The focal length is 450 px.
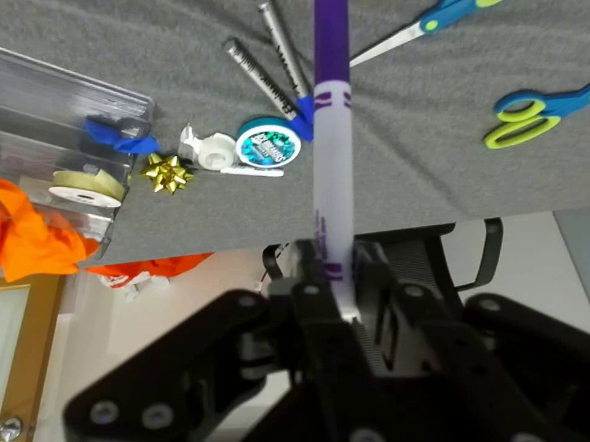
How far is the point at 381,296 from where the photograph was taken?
5.39 inches

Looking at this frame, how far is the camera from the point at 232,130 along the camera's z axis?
54.3cm

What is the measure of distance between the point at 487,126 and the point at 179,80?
0.371m

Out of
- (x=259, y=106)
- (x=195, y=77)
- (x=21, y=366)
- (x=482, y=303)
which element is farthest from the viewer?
(x=21, y=366)

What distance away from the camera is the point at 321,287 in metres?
0.129

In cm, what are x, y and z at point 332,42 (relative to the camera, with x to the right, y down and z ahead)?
(1.4, -6.6, 16.9)

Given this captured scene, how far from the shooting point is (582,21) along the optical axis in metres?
0.447

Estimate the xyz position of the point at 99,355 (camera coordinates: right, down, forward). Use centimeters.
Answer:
(-85.0, 58.6, 190.1)

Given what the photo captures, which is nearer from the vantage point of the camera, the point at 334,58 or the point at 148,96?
the point at 334,58

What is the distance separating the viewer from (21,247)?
499mm

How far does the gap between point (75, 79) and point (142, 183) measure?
19.6 centimetres

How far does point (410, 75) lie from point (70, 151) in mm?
385

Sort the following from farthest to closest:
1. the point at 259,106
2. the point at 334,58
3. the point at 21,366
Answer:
the point at 21,366, the point at 259,106, the point at 334,58

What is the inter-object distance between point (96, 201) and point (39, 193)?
68 millimetres

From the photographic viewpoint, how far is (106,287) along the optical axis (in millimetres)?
2065

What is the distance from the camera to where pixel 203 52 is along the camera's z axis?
0.442 m

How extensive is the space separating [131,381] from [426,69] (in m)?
0.472

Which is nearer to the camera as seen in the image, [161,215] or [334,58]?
[334,58]

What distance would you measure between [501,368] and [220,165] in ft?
1.683

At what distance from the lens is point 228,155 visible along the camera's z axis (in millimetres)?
563

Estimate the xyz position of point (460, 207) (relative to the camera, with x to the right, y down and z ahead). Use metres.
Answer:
(0.262, -0.022, 0.742)

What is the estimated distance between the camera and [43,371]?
72.25 inches

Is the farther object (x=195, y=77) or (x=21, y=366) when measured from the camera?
(x=21, y=366)
